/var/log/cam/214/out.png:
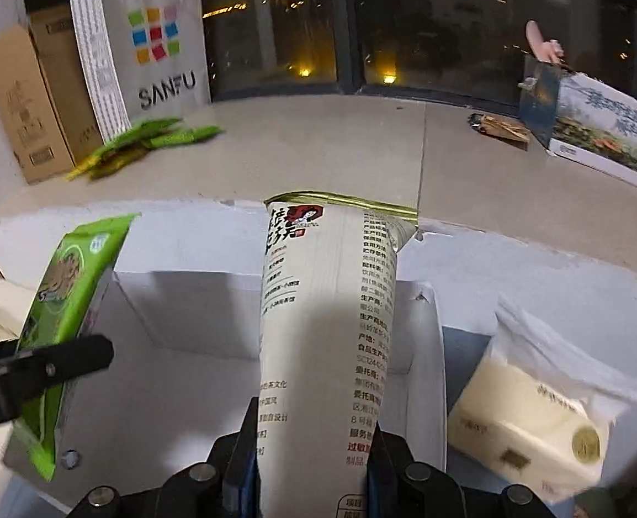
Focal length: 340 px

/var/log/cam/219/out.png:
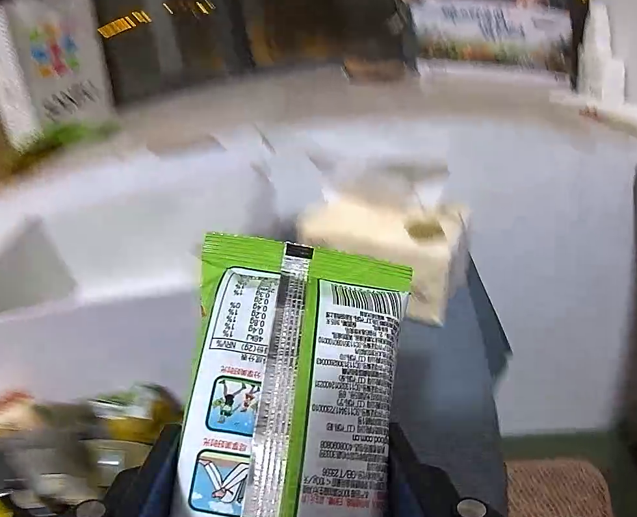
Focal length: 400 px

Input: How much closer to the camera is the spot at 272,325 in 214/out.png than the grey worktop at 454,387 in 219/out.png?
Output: 17.4 cm
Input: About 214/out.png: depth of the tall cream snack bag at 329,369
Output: 8.7 cm
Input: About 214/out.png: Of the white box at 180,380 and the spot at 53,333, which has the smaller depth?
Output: the spot at 53,333
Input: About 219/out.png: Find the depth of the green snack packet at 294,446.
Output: 9.4 cm
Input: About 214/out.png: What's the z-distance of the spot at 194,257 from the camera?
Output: 39.1 cm
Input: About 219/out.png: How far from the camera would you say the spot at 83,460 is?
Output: 19.5 cm
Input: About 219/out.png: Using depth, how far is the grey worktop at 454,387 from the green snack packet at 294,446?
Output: 21.1 cm
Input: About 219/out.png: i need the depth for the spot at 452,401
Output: 26.1 cm
